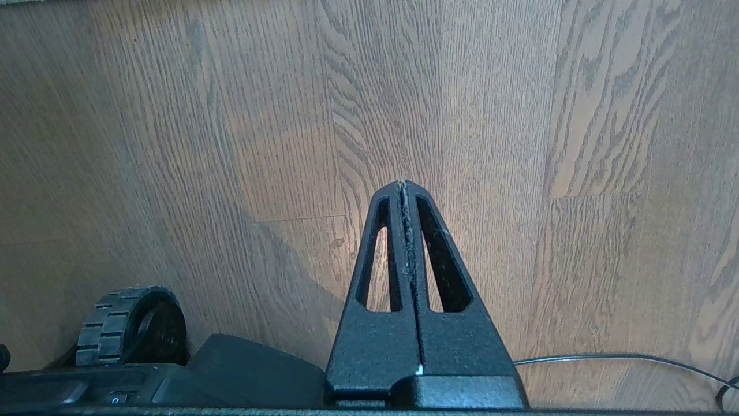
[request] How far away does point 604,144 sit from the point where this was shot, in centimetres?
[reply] 43.3cm
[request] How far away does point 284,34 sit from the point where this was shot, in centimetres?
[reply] 39.2cm
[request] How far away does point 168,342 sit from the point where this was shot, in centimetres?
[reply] 49.3cm
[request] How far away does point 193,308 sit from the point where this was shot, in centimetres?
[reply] 54.0cm
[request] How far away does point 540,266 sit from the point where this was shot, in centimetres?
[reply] 49.6cm
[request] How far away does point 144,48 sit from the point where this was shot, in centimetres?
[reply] 39.8cm
